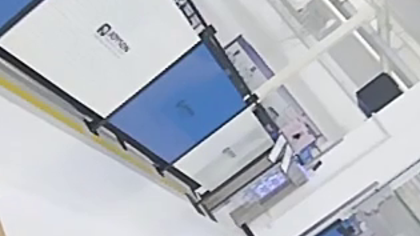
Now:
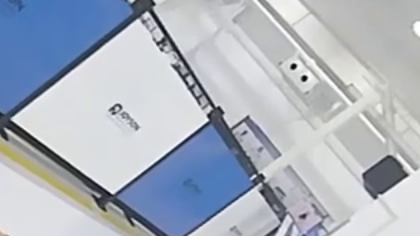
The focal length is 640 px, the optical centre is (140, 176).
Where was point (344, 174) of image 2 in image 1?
[338, 92]
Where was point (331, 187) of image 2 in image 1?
[324, 106]
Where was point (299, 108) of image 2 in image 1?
[292, 26]
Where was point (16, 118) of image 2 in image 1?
[1, 40]
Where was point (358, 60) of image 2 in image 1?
out of view
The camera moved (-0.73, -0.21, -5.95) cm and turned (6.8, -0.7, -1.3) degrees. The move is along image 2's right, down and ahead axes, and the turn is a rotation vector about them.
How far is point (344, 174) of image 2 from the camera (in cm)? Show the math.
Match in image 1: (338, 92)
Lens distortion: small
Corrected for the turn = (338, 92) rotated by (-6.8, 0.7, 1.3) degrees = (346, 173)
Parallax in x = 346 - 344 = 2 px, too small to triangulate
Depth ≈ 668.7 cm
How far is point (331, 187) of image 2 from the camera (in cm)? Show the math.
Match in image 1: (324, 106)
Lens distortion: small
Corrected for the turn = (324, 106) rotated by (-6.8, 0.7, 1.3) degrees = (332, 186)
Parallax in x = 332 - 331 = 1 px, too small to triangulate
Depth ≈ 665.2 cm
